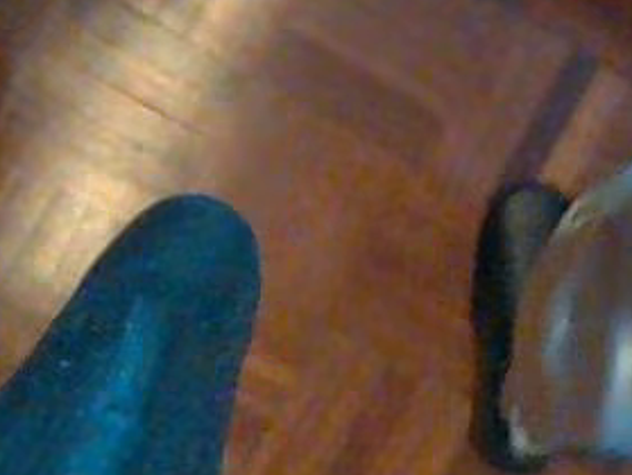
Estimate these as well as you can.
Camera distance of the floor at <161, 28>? roughly 23.8 inches
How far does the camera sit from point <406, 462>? roughly 25.0 inches
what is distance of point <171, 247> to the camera roughly 3.4 inches
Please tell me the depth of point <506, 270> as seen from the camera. roughly 23.1 inches
